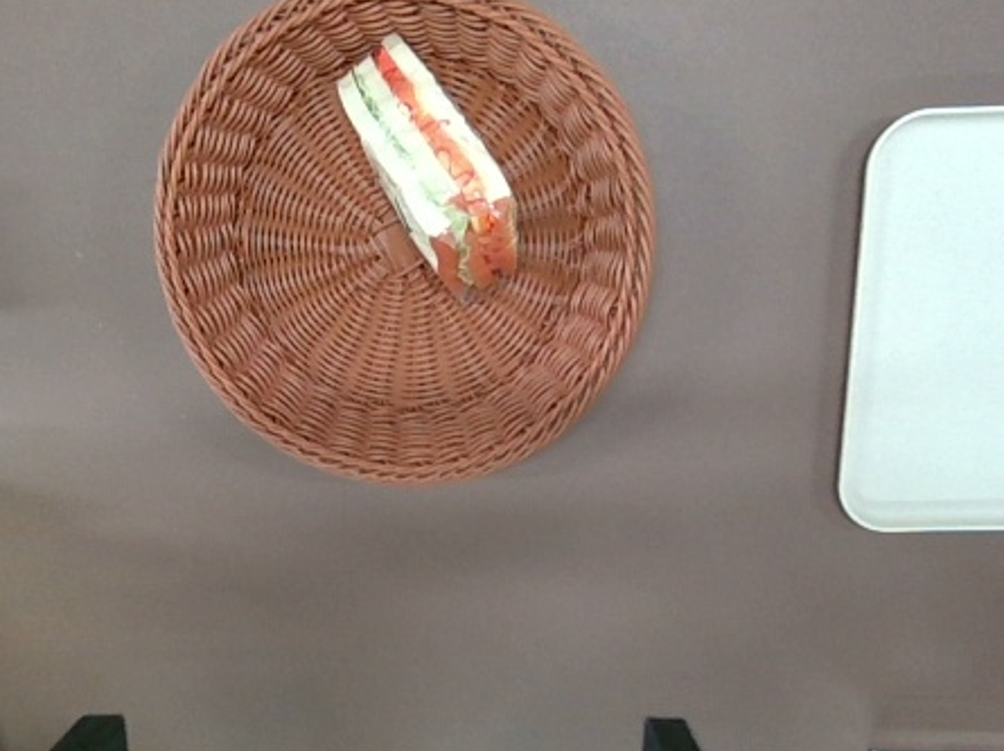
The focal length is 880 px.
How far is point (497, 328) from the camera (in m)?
0.565
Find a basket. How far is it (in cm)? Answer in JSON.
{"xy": [274, 330], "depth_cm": 56.9}
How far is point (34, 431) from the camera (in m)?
0.612
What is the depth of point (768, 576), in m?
0.606
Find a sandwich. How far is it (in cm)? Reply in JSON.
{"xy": [432, 168], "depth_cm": 44.2}
